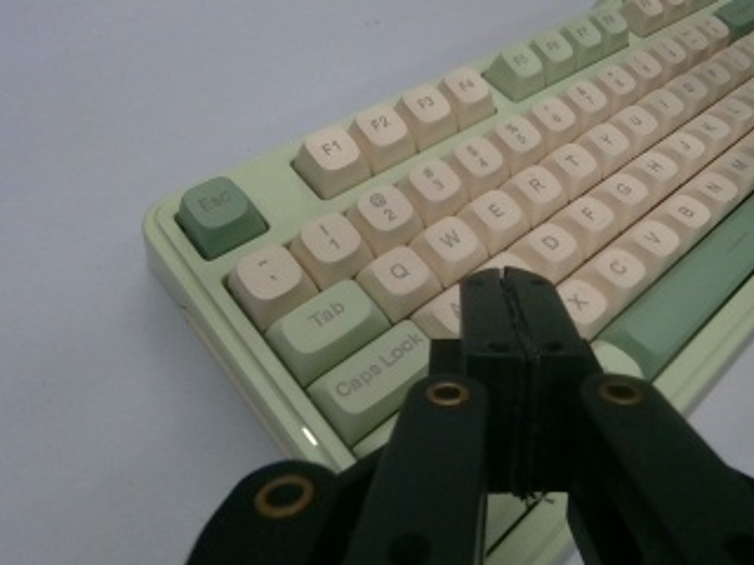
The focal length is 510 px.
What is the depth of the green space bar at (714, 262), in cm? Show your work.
Actual size ~ 1.7 cm
Endpoints: (698, 246), (738, 286)
Apparent size = sqrt((738 - 698)**2 + (286 - 246)**2) = 57 px
Distance = focal length * actual size / apparent size = 510 * 1.7 / 57 = 15.2 cm
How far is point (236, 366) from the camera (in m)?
0.13
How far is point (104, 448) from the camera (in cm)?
13.7
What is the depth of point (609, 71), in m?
0.20
